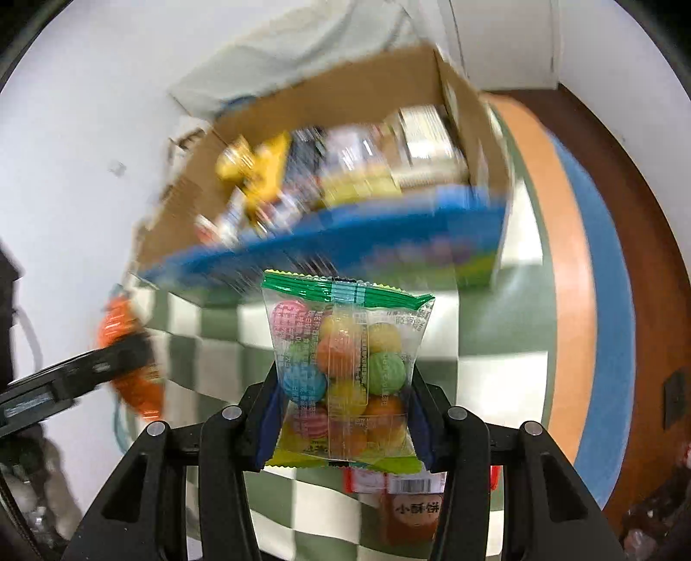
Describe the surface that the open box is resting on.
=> The box is on a surface with a green and white checkered pattern, edged with orange and blue bands.
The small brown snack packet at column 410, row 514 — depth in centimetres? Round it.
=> 16cm
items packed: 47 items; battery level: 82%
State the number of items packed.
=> 47 items
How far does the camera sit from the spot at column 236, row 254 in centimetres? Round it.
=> 17cm
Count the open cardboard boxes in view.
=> One
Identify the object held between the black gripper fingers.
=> A clear packet of colorful round balls
